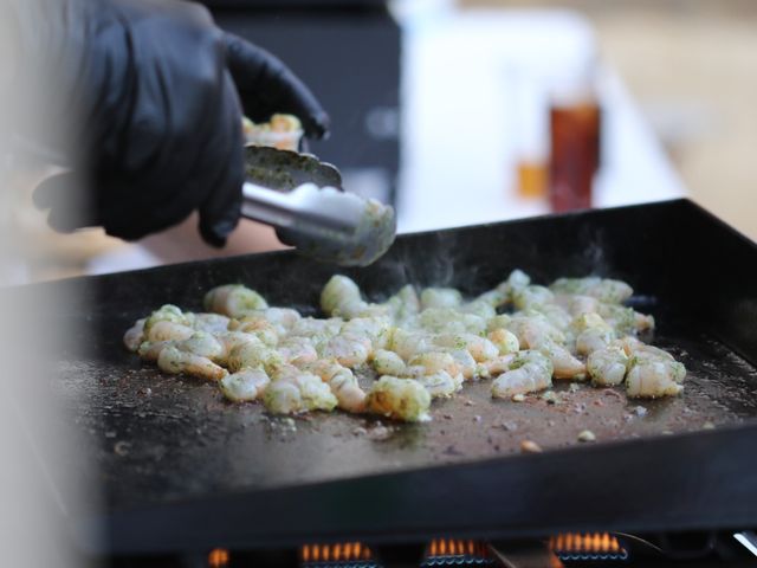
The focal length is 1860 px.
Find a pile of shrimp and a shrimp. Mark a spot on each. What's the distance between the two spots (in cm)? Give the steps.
Pile of shrimp: pixel (408, 346), depth ≈ 132.4 cm
Shrimp: pixel (297, 392), depth ≈ 122.2 cm
Gap across the image ≈ 7.9 cm
Depth gap = 132.4 - 122.2 = 10.2 cm
Straight-line distance = sqrt(gap across the image^2 + depth gap^2) = sqrt(7.9^2 + 10.2^2) = 12.9 cm
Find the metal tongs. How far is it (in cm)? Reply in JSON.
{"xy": [315, 207], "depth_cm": 122.9}
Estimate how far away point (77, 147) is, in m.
1.161
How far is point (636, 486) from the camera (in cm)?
110.2
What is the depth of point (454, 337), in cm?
132.2
